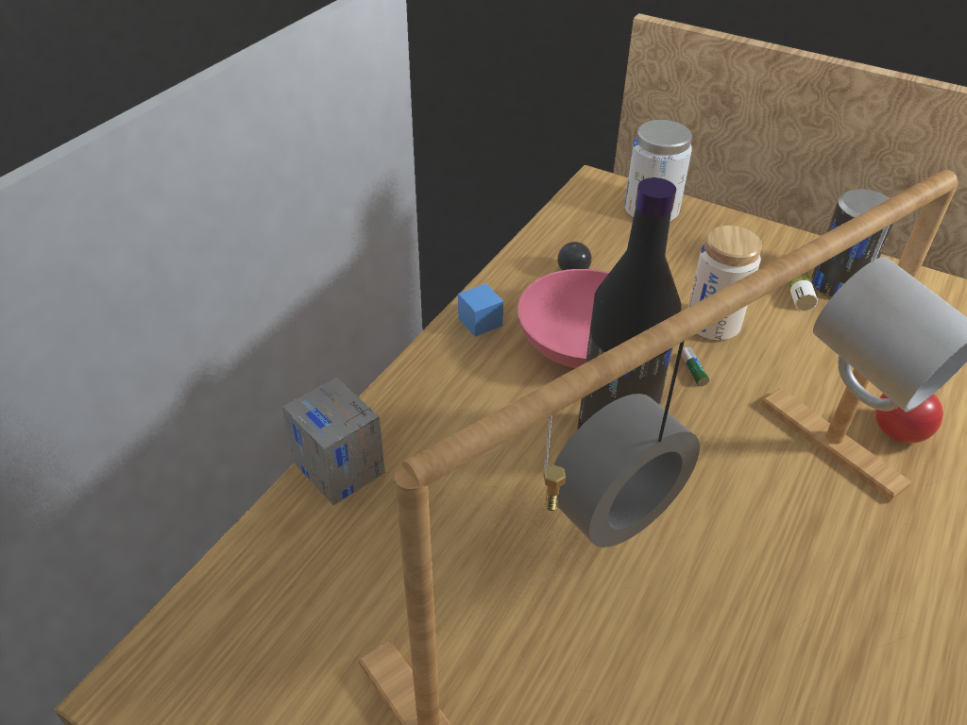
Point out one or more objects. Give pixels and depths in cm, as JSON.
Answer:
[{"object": "block", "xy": [480, 310], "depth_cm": 97.4}, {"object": "box", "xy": [334, 440], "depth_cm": 77.0}]

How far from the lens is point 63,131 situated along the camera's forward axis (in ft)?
9.22

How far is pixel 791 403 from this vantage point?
0.91 metres

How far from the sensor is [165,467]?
1.19 metres

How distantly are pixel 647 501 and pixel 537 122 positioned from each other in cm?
238.8

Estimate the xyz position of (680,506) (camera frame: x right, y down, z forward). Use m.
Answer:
(0.188, 0.138, 0.824)

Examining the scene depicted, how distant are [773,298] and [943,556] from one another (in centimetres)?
37.7

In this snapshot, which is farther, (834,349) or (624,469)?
(834,349)

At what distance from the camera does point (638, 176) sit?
112.8 centimetres

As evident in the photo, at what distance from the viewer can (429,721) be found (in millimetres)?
631

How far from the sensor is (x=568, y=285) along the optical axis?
1024mm

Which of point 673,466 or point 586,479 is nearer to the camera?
point 586,479

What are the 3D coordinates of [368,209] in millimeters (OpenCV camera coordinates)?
(-186, -249, 1399)

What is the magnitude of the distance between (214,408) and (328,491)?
489mm

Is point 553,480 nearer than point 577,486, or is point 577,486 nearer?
point 553,480

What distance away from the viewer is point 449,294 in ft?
7.29

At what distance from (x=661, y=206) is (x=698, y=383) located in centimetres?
31.9

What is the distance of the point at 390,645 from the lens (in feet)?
2.31
